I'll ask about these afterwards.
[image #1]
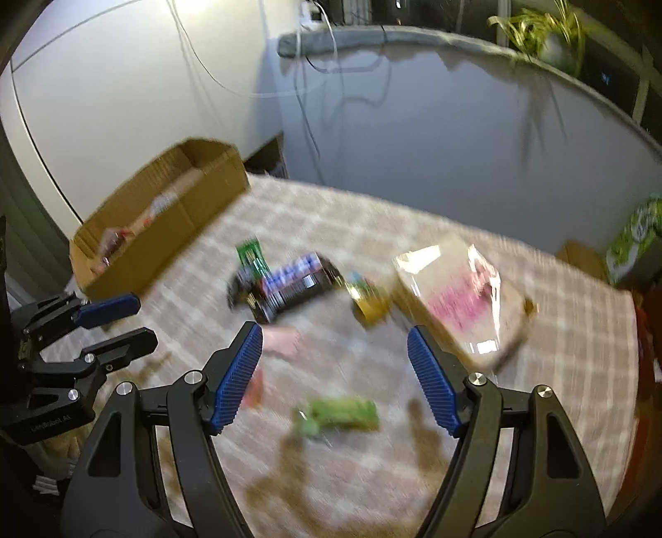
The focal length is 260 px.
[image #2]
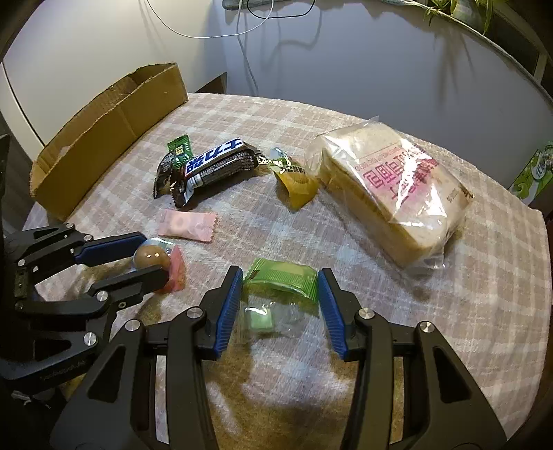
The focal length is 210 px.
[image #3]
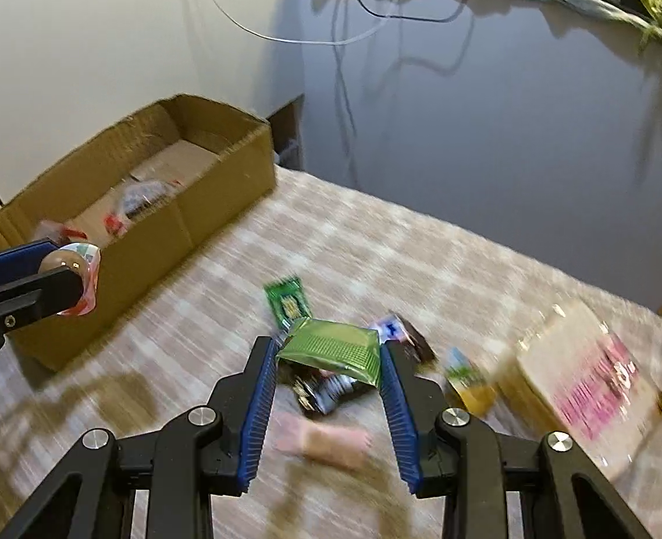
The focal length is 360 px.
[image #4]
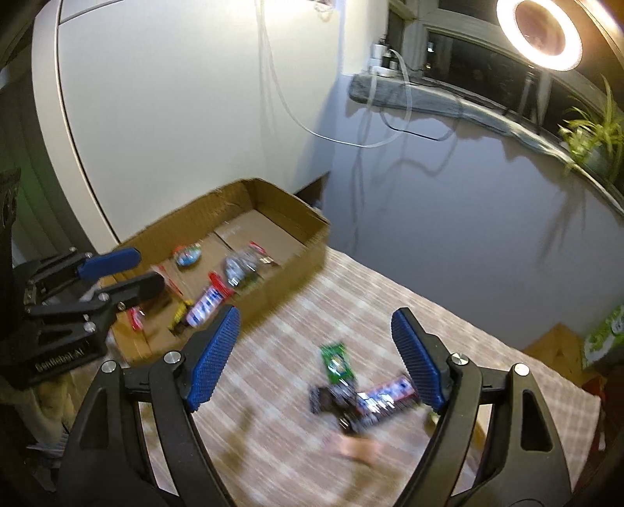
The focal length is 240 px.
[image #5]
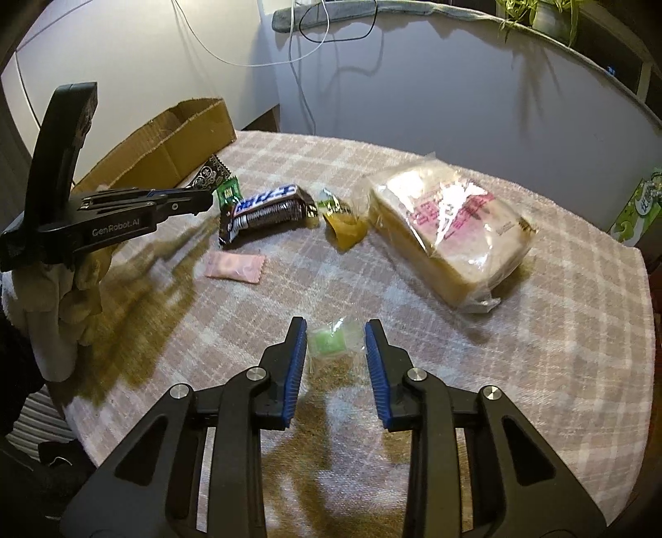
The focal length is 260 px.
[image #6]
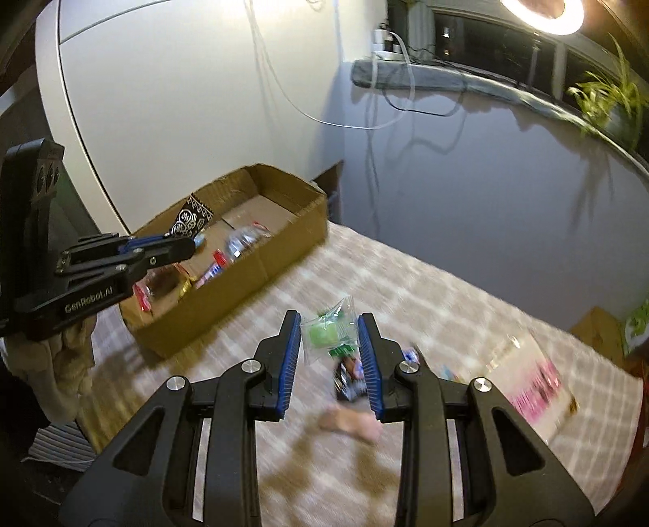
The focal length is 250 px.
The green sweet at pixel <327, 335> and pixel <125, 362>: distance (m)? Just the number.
0.266
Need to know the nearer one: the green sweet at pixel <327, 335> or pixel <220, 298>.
green sweet at pixel <327, 335>
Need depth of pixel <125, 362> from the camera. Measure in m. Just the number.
0.202
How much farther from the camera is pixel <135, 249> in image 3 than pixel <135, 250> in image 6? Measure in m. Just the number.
0.083
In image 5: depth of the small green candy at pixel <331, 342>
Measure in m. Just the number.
0.137
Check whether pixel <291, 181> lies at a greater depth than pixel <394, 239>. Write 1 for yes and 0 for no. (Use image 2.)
1
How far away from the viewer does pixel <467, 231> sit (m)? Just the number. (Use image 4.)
0.572
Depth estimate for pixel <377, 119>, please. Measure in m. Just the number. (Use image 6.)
0.601
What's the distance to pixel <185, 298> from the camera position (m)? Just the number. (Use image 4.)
0.258
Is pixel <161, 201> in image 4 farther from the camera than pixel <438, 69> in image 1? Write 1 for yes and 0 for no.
0
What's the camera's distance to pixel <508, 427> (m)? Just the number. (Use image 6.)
0.045
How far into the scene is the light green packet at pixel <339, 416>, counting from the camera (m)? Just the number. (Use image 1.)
0.144
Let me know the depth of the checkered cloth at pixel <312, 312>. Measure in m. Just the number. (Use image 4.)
0.260
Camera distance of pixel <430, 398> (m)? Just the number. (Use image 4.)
0.061
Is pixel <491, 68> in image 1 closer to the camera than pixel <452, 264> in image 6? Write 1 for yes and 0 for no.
1
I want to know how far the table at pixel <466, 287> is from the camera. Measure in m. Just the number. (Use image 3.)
0.242
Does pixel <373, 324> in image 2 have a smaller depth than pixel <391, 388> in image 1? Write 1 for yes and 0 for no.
1
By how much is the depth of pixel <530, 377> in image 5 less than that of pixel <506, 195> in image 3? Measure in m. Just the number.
0.545
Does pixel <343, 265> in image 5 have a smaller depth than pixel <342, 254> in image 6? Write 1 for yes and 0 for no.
1
